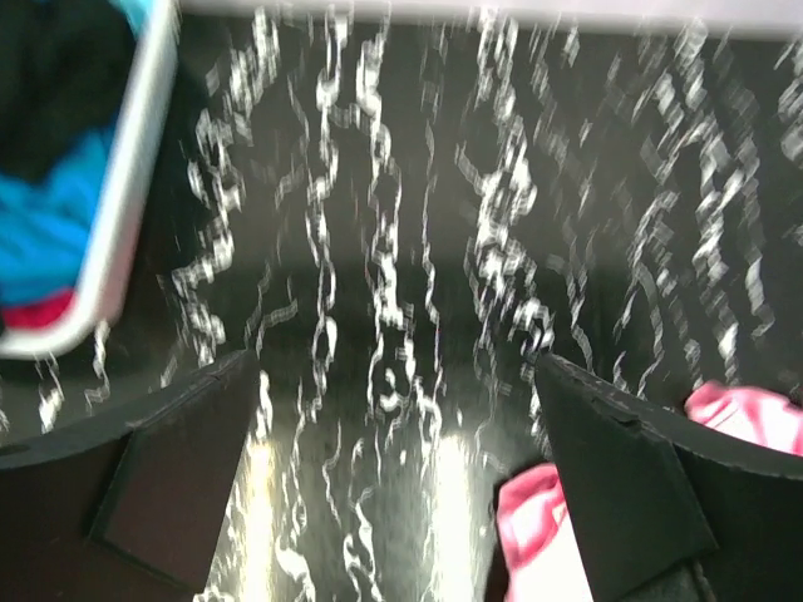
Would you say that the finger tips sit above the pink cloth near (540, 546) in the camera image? yes
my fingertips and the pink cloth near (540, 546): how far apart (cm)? 30.4
